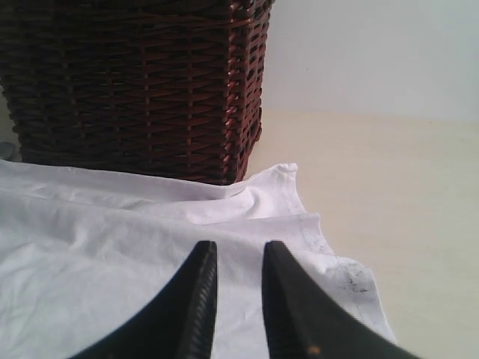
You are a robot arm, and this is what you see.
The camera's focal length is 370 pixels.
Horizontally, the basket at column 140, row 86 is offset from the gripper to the left.
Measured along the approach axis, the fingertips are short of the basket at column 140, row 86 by 0.263 meters.
